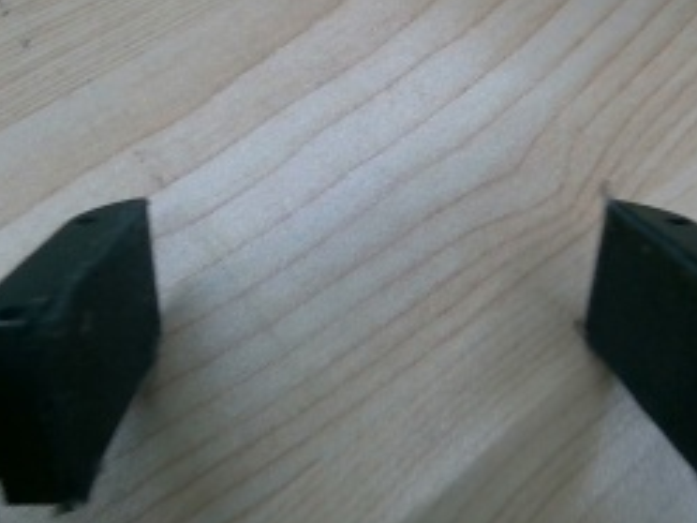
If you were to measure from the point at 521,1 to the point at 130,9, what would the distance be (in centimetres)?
8.6

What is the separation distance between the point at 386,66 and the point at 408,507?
0.085 meters

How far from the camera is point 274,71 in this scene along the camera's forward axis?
125 millimetres

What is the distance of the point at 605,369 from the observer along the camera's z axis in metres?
0.103

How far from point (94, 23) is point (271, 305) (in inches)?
2.97

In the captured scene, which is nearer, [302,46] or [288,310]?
[288,310]

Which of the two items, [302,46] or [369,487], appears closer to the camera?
[369,487]

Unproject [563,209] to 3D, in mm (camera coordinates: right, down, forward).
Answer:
(40, -10, 115)

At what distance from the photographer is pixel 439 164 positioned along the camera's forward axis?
118 mm

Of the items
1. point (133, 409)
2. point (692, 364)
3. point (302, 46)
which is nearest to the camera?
point (692, 364)

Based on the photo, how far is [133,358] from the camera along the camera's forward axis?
0.085 meters

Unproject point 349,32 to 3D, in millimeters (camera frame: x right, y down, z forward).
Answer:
(0, -49, 130)

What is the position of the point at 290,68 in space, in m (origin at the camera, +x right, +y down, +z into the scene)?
(-0.012, -0.040, 0.126)

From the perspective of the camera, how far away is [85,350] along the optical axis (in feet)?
0.234

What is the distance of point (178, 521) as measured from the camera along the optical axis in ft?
0.300

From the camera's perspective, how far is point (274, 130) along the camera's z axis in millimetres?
120

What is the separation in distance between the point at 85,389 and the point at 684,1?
0.145 metres

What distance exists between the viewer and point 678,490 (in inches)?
3.77

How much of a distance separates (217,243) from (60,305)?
0.149ft

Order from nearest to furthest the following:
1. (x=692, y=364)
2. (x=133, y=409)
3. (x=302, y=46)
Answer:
(x=692, y=364) < (x=133, y=409) < (x=302, y=46)

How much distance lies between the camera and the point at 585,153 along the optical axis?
12.0 cm

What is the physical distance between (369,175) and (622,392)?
2.28 inches

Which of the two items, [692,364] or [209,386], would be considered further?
[209,386]
